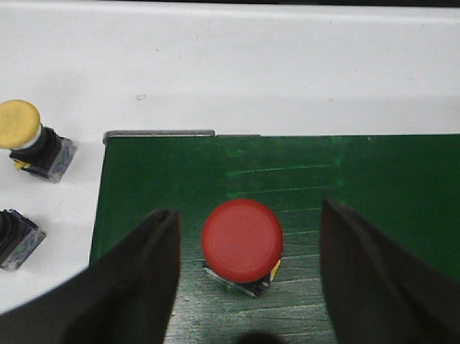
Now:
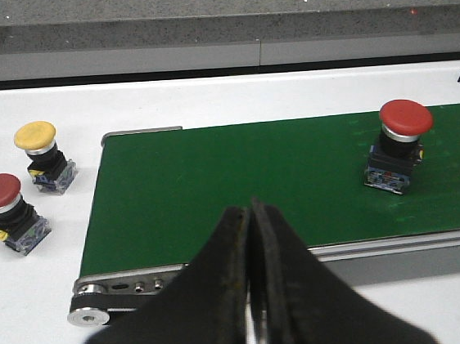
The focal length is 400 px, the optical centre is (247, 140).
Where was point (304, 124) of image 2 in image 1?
[388, 144]
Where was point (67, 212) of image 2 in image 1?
[65, 210]
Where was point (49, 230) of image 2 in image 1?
[43, 234]
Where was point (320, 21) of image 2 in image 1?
out of view
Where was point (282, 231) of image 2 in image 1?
on the gripper
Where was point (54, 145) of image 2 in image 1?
[40, 133]
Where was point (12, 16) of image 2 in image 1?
out of view
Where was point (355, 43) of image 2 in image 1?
out of view
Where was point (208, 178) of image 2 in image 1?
hidden
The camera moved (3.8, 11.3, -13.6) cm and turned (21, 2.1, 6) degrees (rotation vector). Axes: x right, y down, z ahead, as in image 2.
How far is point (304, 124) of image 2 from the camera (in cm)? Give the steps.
In image 1: (388, 144)
Lens distortion: small
With the camera's turn undone = (388, 144) rotated by (-21, -2.1, -6) degrees = (388, 281)
Parallax in y = 281 - 124 = 157 px
Pixels from centre = 281 - 140 = 141 px
Depth = (focal length * move down - pixels from centre * move ahead) / parallax = (400 * 11.3 - 141 * (-13.6)) / 157 = (4520 - (-1917.6)) / 157 = 6437.6 / 157 = 41.0 cm
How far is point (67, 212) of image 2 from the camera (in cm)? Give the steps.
In image 1: (65, 210)
Lens distortion: small
With the camera's turn undone = (65, 210) rotated by (-21, -2.1, -6) degrees = (34, 407)
Parallax in y = 407 - 212 = 195 px
Pixels from centre = 407 - 140 = 267 px
Depth = (focal length * move down - pixels from centre * move ahead) / parallax = (400 * 11.3 - 267 * (-13.6)) / 195 = (4520 - (-3631.2)) / 195 = 8151.2 / 195 = 41.8 cm
